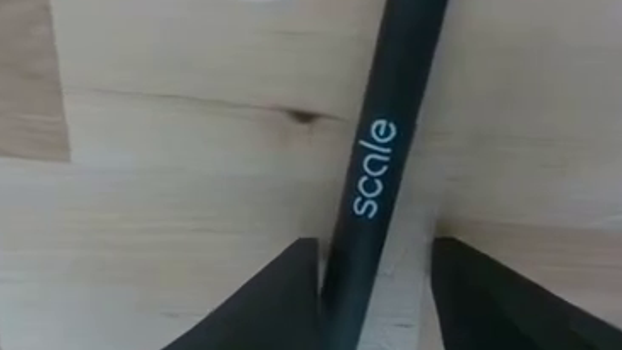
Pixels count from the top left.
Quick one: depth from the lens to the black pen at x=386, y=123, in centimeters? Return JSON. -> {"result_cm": 8.5}
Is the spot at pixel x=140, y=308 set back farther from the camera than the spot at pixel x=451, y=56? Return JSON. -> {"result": true}
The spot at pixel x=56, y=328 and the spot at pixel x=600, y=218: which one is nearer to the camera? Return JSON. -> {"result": "spot at pixel x=600, y=218"}
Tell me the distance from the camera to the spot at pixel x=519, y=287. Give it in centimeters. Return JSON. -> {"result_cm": 8.1}
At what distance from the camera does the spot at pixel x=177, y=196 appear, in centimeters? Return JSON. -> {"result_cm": 10.6}
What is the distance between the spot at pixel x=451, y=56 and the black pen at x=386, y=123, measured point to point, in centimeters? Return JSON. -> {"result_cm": 1.7}
